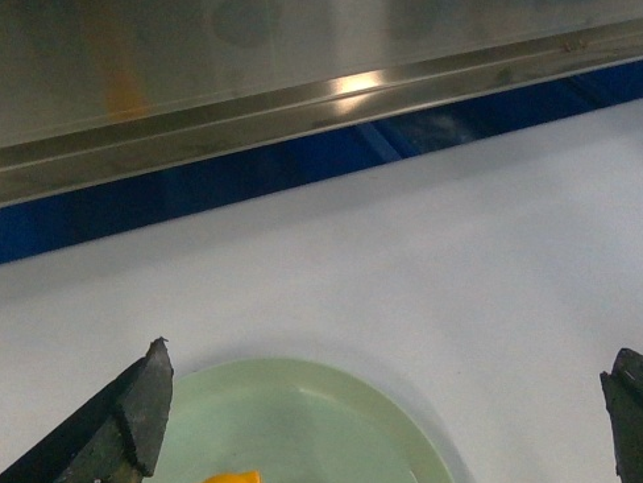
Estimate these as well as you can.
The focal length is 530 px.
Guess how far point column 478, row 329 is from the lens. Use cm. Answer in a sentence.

Seen from the camera, point column 478, row 329 lies at a depth of 31.2 cm.

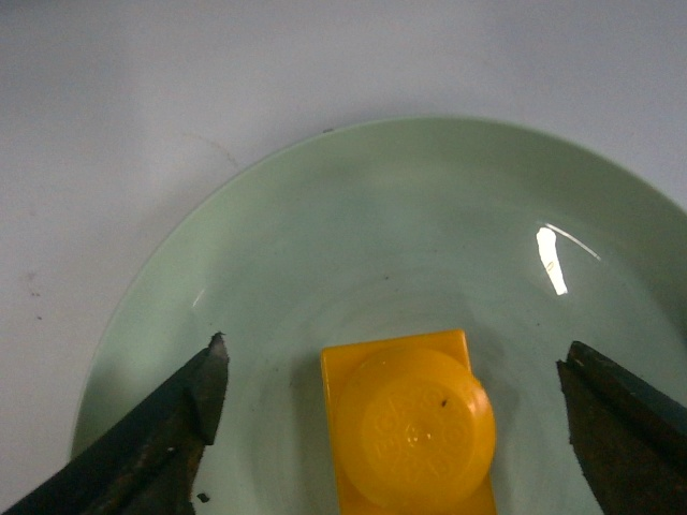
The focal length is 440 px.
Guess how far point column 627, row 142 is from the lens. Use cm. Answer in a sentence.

Seen from the camera, point column 627, row 142 lies at a depth of 14.3 cm.

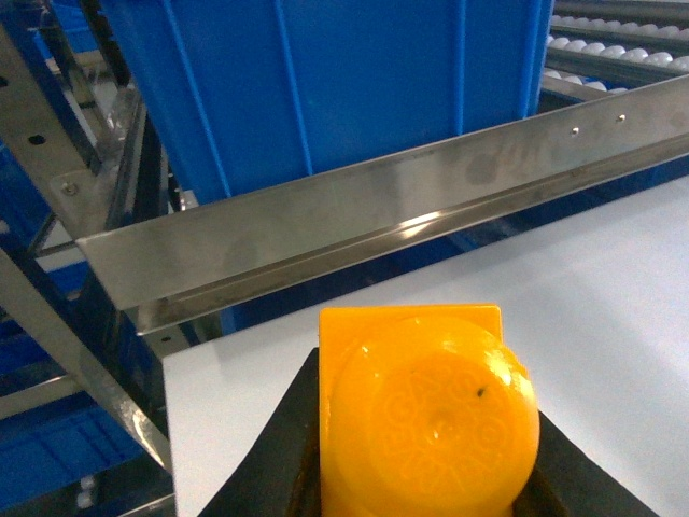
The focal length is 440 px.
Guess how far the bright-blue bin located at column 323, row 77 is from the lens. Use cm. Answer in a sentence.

Seen from the camera, the bright-blue bin located at column 323, row 77 lies at a depth of 30.7 cm.

